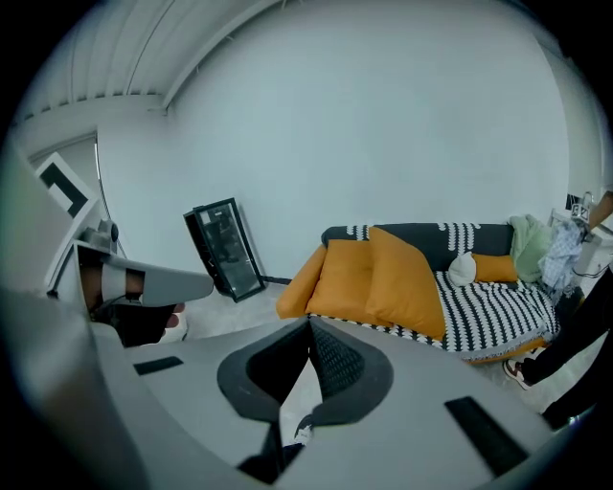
> Which of the two, point (x=253, y=176) or point (x=355, y=205), is further from the camera? Answer in a sentence.
My answer is point (x=253, y=176).
> Would you say point (x=325, y=295) or point (x=192, y=230) is farther from the camera? Tell me briefly.
Looks like point (x=192, y=230).
> Has point (x=221, y=226) got more than 2 feet of space between it and the camera?
yes
> how far away is point (x=251, y=203) from the camera in this shot
[feet] Tell me briefly.
Estimated at 4.1 feet.
> Measure point (x=251, y=314) to point (x=221, y=226), straight line. [feet] Tell me briefly.
Just about 3.0 feet.
> How far away from the viewer does point (x=251, y=314) sit (feet)? Tell me briefly.
About 4.3 feet.
> Can you estimate how far point (x=325, y=295) is from point (x=192, y=230) (feet)? Tell me briefly.
approx 5.1 feet
> Between point (x=253, y=176) and point (x=251, y=203), what's the distance (feet)? Tell me briefly.
Best guess: 0.8 feet.
